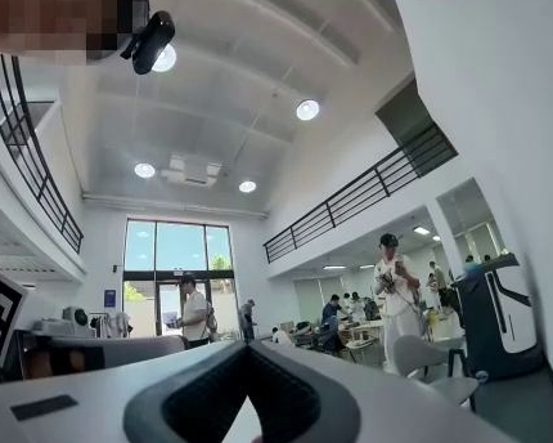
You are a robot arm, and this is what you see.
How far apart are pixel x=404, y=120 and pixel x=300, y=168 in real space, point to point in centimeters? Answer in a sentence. Going straight from pixel x=404, y=120 to pixel x=300, y=168 covers 305 centimetres.
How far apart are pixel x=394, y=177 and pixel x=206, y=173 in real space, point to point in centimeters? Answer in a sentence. Going straight from pixel x=394, y=177 to pixel x=206, y=173 covers 476 centimetres.
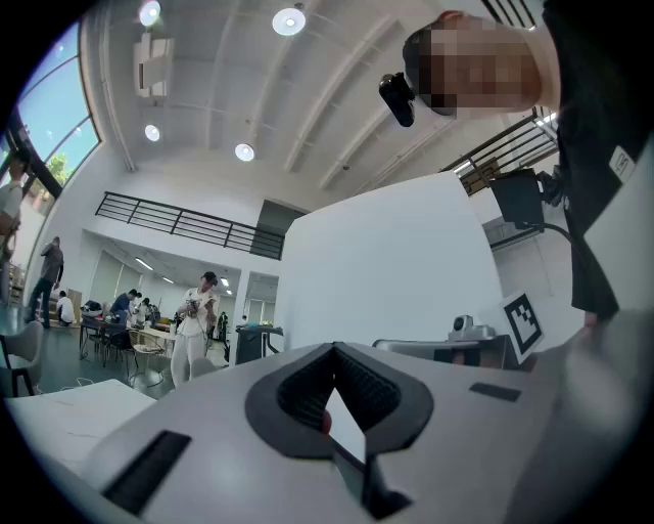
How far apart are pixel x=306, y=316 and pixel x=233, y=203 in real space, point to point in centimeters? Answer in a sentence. Going straight from pixel x=306, y=316 to pixel x=233, y=203 covers 398 centimetres.
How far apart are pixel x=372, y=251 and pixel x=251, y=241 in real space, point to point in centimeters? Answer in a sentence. Going straight from pixel x=372, y=251 to pixel x=251, y=241 covers 372 centimetres.
